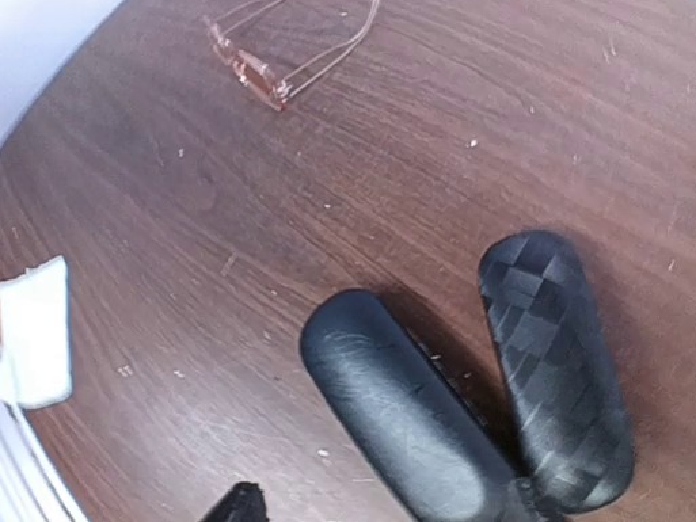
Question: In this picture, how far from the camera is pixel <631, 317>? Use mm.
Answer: 239 millimetres from the camera.

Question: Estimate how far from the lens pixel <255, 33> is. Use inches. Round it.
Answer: 17 inches or so.

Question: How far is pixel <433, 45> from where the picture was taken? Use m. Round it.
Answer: About 0.35 metres.

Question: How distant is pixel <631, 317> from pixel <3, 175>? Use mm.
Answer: Looks like 695 millimetres.

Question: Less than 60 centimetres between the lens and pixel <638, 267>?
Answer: Yes.

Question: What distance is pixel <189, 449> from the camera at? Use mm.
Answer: Close to 289 millimetres.

